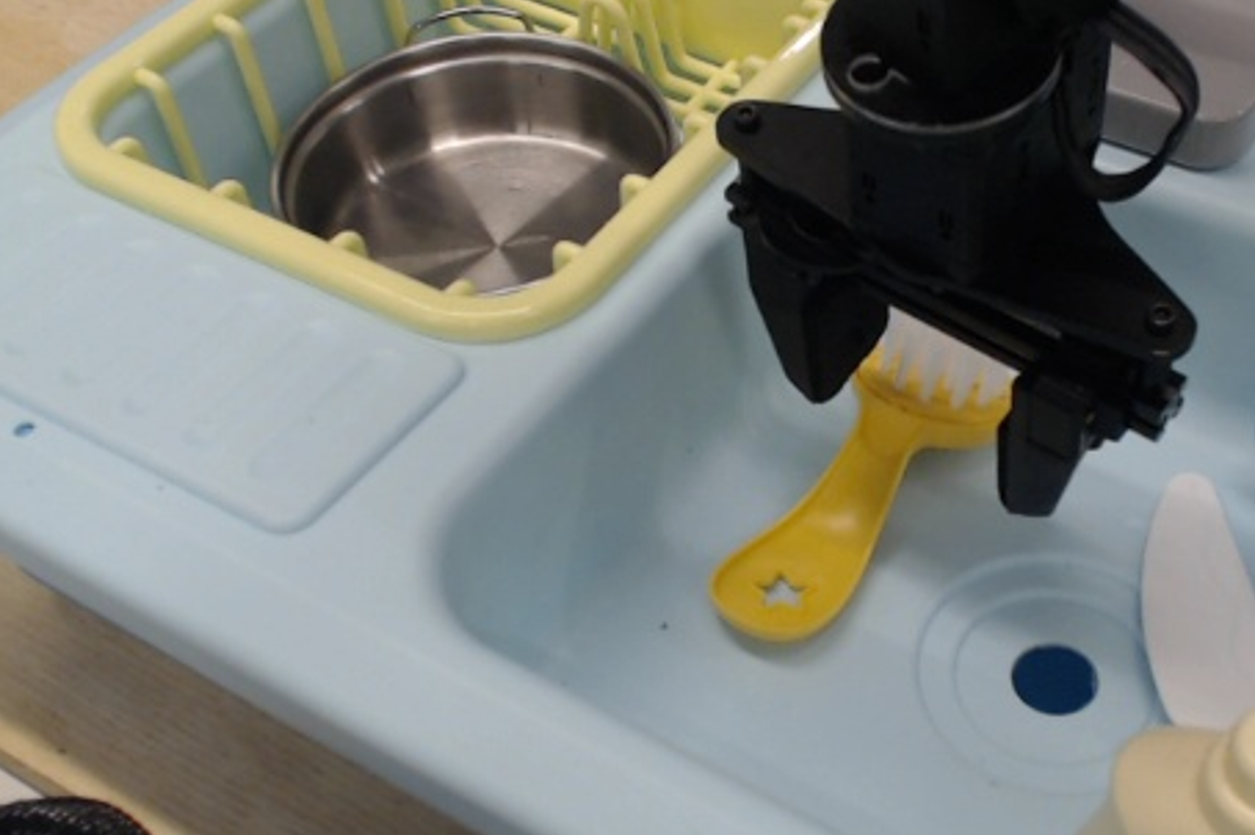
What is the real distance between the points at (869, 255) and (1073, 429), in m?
0.05
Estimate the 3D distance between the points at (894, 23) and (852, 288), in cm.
10.0
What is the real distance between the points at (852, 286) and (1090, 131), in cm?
6.5
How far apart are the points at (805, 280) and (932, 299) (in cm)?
2.7
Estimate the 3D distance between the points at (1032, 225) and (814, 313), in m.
0.06
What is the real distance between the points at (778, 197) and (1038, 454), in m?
0.07
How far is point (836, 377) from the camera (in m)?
0.37
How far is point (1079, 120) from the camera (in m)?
0.30
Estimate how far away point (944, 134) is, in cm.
26.4
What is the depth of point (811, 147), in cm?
32.1
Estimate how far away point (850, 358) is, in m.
0.37
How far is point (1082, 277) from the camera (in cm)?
29.8
